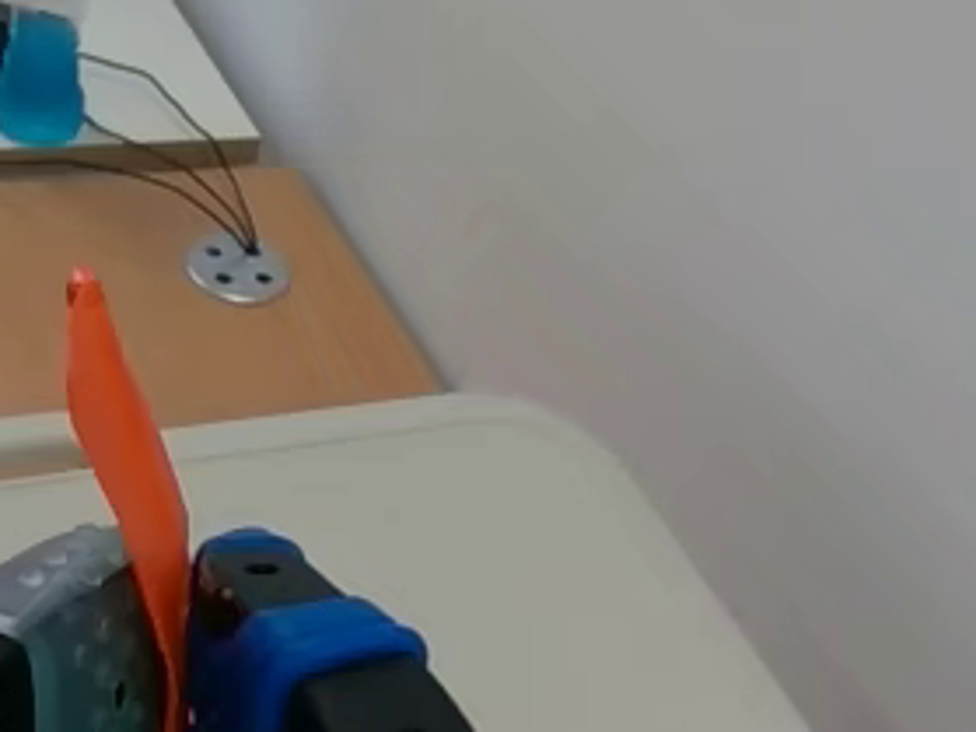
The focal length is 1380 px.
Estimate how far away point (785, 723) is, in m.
0.516
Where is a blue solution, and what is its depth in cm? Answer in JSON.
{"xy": [36, 85], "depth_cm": 98.1}
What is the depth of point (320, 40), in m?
1.010
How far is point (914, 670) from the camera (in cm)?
64.2
